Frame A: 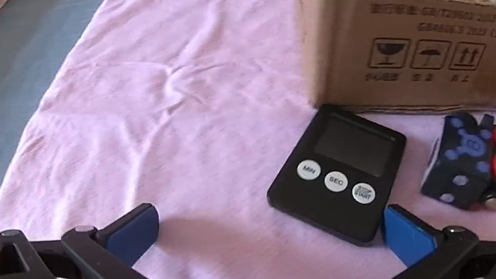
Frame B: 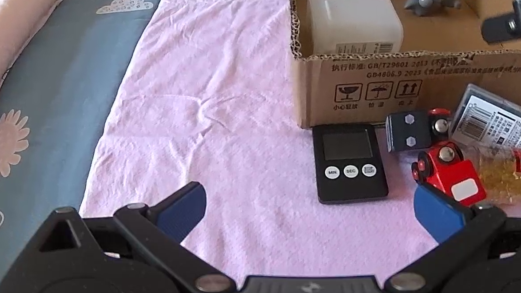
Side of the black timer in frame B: right.
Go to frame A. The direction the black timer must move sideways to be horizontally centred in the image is left.
